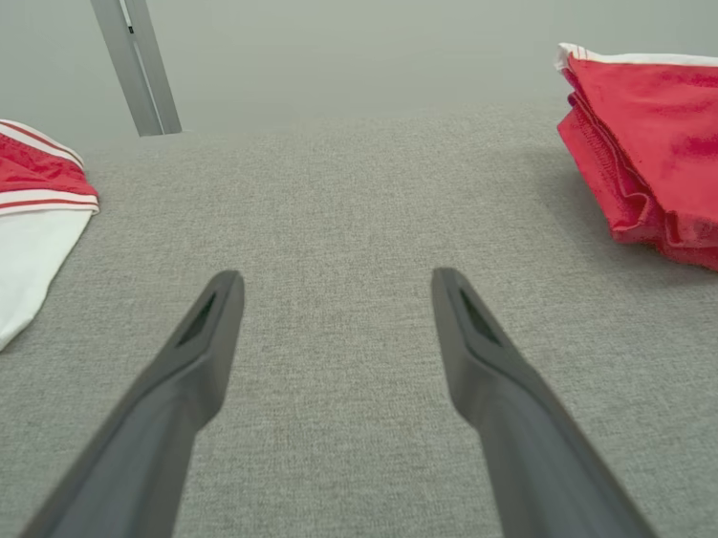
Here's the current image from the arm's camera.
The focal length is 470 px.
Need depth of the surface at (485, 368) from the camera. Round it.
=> About 8 cm.
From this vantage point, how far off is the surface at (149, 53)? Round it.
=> About 68 cm.
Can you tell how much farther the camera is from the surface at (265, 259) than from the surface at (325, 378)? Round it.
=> About 6 cm.
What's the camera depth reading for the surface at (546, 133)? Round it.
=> About 38 cm.
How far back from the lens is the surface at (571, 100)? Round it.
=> About 29 cm.
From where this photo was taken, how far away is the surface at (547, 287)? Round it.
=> About 24 cm.
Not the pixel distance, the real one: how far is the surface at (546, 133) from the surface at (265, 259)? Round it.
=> About 25 cm.
